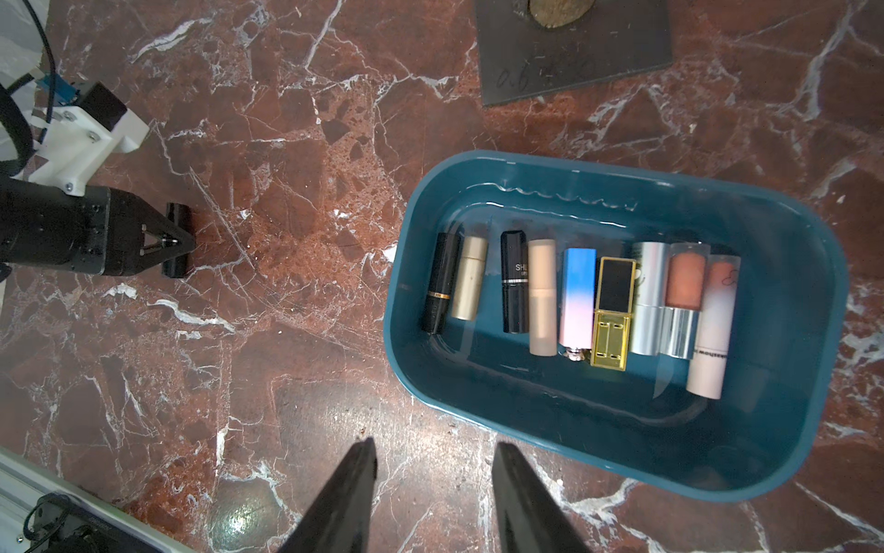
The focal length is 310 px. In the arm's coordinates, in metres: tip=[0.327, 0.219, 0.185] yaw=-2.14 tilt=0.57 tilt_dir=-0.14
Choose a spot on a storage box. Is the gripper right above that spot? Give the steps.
Storage box: at (788, 420)
Spot straight below the gripper: (485, 351)
Gap right in the picture ≈ 0.169 m
Gap up in the picture ≈ -0.017 m
Picture right, in the arm's axes = (cos(yaw), sin(yaw)) = (cos(-2.14), sin(-2.14)) = (-0.539, -0.842)
Picture up, in the arm's axes = (-sin(yaw), cos(yaw)) = (0.842, -0.539)
Move = gap right * picture right + gap up * picture up = 0.169 * (-0.539, -0.842) + (-0.017) * (0.842, -0.539) = (-0.105, -0.133) m
Target = tip + move = (0.327, 0.219) + (-0.105, -0.133) = (0.222, 0.086) m
Distance to move = sqrt((-0.105)^2 + (-0.133)^2) = 0.169 m
Lined up (within 0.02 m)? 0.169 >= 0.02, so no
